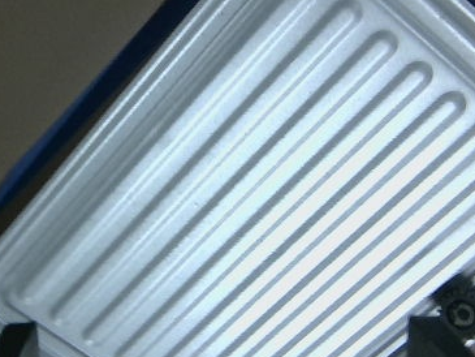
> how far left-right is the small dark toothed gear relative to the hand
A rough figure will do.
Right by 0.12m
> Moving forward 0.17m along where it's aimed, does the hand stay short of the small dark toothed gear?
No
> How big a vertical shift, in the gripper's frame, aims the gripper at the ribbed silvery tray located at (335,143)? A rough figure will do.
Up by 0.03m
> Relative to my gripper, is the ribbed silvery tray on the left or the right?
Right
> remaining fingertip advance to the ribbed silvery tray? A rough figure will do.
0.11m
